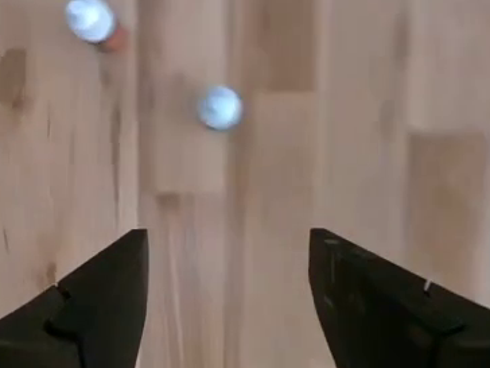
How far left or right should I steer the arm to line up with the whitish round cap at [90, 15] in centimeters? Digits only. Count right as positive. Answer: -5
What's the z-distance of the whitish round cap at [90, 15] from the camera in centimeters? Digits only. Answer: 18
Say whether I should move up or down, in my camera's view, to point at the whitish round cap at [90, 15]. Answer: up
